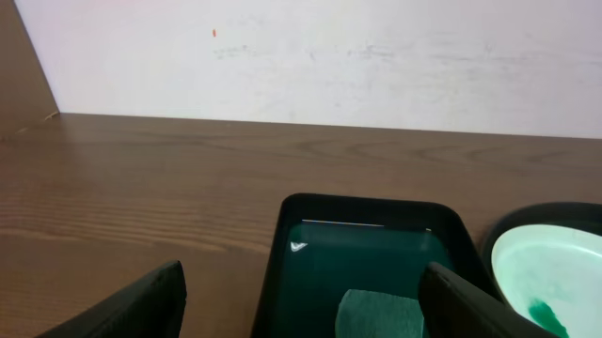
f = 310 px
**Which way is the green sponge at (377, 314), left or right of the gripper jaws?**
In this image, the green sponge at (377, 314) sits on the gripper's right.

**need the TCP aimed at the green sponge at (377, 314), camera frame up or down?**
In the camera picture, the vertical way to aim at the green sponge at (377, 314) is down.

**How much more must the gripper move forward for its fingers to be level with the white plate at (546, 256), in cm?**
Looking down the gripper's axis, the fingertips are behind the white plate at (546, 256) by 16.8 centimetres.

